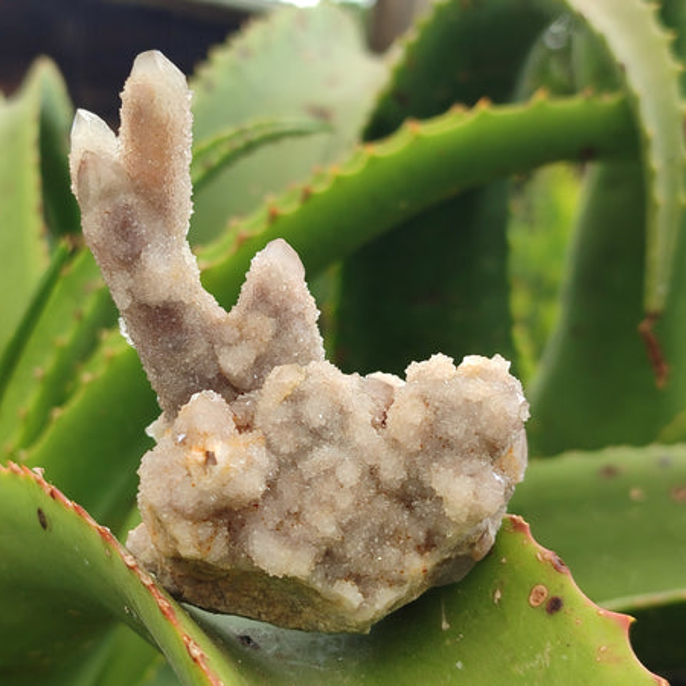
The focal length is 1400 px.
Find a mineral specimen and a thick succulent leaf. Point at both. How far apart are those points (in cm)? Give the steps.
Mineral specimen: pixel (281, 413), depth ≈ 26.7 cm
Thick succulent leaf: pixel (415, 179), depth ≈ 38.4 cm
Gap in the image plane ≈ 6.9 cm
Depth gap = 38.4 - 26.7 = 11.7 cm
Distance = √(gap in the image plane² + depth gap²) = √(6.9² + 11.7²) = 13.6 cm
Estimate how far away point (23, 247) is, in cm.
51.9
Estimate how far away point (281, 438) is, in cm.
26.6
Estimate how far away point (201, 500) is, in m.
0.259
